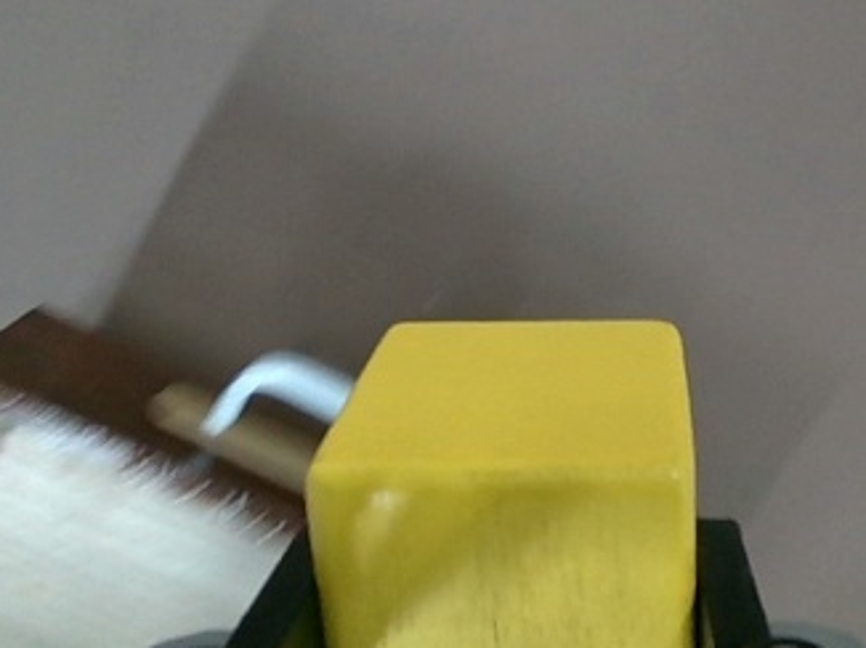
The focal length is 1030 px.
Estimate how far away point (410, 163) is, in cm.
49.7
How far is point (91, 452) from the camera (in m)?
0.33
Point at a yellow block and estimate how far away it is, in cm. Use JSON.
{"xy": [506, 471], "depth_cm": 12.8}
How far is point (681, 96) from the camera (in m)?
0.50
